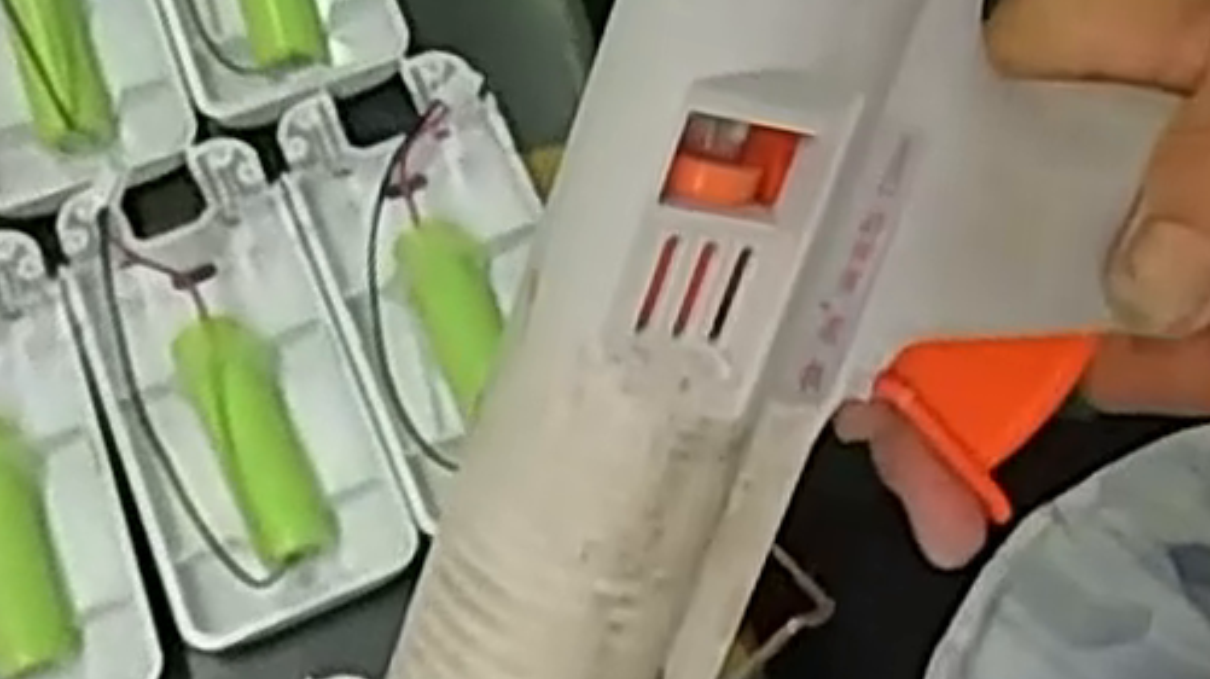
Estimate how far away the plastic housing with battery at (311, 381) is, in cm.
34.4
